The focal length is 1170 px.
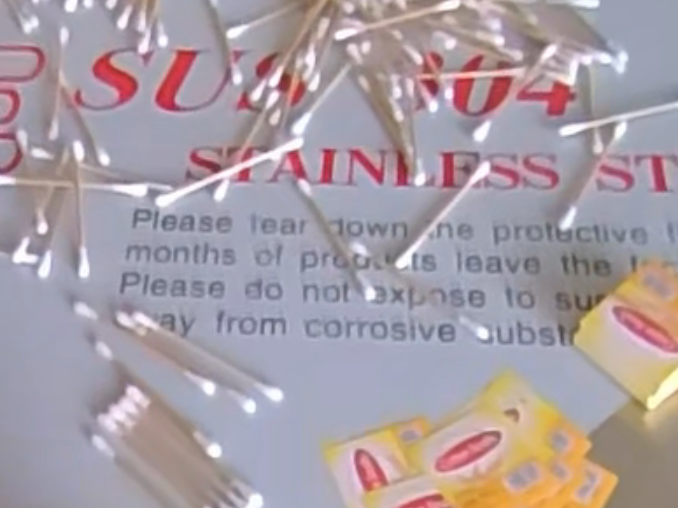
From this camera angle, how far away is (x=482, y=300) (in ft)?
1.605

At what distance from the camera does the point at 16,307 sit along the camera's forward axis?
1.586 ft

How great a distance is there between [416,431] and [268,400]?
5.8 cm

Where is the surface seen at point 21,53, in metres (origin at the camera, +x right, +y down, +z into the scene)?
(-0.160, -0.102, 0.590)

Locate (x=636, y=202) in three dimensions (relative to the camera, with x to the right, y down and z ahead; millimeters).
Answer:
(129, -22, 528)

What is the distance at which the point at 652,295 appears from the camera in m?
0.465

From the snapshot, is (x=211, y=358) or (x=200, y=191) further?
(x=200, y=191)

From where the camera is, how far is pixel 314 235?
1.679ft

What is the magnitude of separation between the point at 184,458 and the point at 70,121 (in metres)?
0.197

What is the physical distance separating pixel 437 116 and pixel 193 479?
22.3 centimetres

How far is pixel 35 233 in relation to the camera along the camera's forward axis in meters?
0.501

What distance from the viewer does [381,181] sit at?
0.535 meters

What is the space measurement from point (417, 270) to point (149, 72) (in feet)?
0.589

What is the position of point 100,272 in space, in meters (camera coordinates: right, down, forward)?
(-0.102, 0.008, 0.496)

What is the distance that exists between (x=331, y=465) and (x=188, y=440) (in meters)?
0.055

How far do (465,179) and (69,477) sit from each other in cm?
22.2

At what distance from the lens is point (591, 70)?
0.579 metres

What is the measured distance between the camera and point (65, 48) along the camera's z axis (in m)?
0.588

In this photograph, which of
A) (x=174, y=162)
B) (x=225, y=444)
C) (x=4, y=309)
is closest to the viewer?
(x=225, y=444)

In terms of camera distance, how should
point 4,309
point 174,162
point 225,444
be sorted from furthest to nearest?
point 174,162 > point 4,309 > point 225,444

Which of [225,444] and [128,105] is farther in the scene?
[128,105]

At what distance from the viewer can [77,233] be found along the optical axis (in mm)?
502

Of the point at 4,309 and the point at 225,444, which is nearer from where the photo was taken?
the point at 225,444
